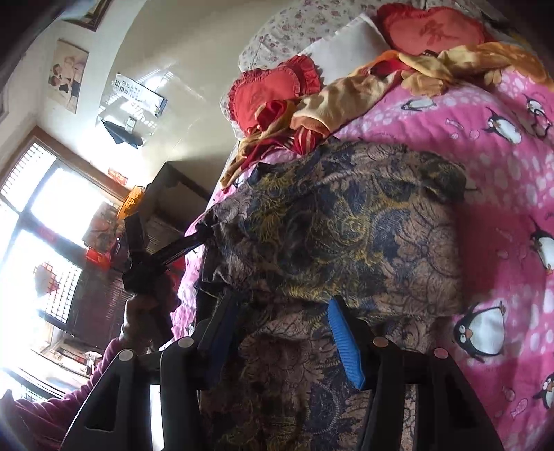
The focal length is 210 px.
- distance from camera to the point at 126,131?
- The point at 126,131 sits 50.2 inches from the camera.
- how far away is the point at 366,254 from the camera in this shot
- Measured from the camera, the point at 366,254 is 7.1 inches away.
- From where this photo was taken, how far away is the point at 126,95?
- The range from the camera to the point at 126,95 is 38.7 inches.
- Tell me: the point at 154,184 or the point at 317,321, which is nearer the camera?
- In the depth comparison of the point at 154,184 and the point at 317,321, the closer one is the point at 317,321.
